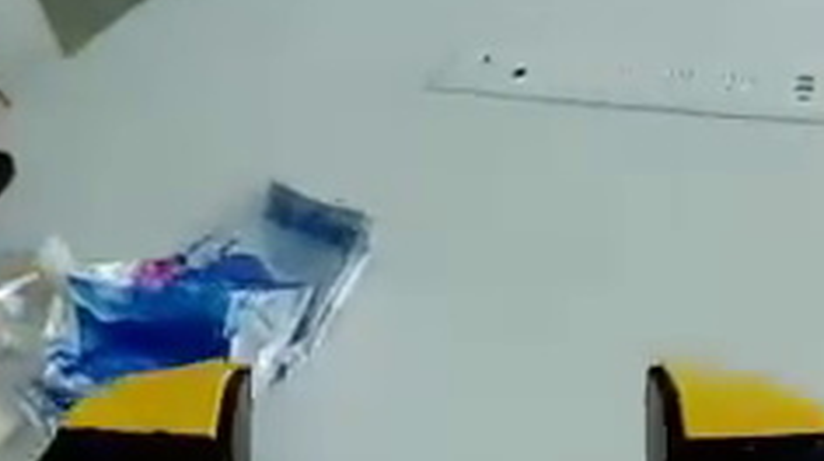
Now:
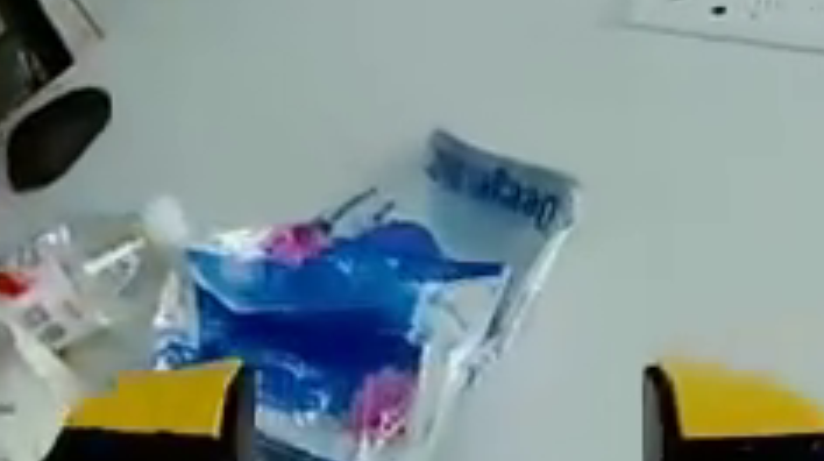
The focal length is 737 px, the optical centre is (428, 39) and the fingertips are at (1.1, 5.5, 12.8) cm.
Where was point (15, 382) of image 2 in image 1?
out of view
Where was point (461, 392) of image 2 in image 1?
[271, 385]
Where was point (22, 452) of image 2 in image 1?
out of view
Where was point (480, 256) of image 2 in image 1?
[293, 277]
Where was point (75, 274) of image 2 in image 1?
out of view
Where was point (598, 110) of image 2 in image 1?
[408, 162]
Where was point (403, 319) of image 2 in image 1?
[219, 319]
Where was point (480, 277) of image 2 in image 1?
[286, 290]
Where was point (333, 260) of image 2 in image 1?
[184, 284]
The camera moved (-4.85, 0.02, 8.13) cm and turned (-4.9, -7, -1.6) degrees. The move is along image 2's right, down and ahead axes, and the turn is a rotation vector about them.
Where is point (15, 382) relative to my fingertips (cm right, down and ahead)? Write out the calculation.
Match in image 1: out of view, so can't triangulate
Depth by eye: about 24.2 cm
Right of the camera: about -16.9 cm
Down from the camera: about 14.0 cm
Offset = (right, down, depth) - fingertips = (-16.9, 14.0, 24.2) - (1.1, 5.5, 12.8) = (-18.0, 8.5, 11.4) cm
Between the fingers? no
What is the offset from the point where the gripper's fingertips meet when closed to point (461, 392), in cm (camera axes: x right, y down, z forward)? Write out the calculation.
Match in image 1: (271, 385)
Lens distortion: too large to triangulate
Depth by eye: about 26.6 cm
Right of the camera: about 1.3 cm
Down from the camera: about 13.9 cm
Offset = (right, down, depth) - fingertips = (1.3, 13.9, 26.6) - (1.1, 5.5, 12.8) = (0.2, 8.4, 13.8) cm
Between the fingers? no
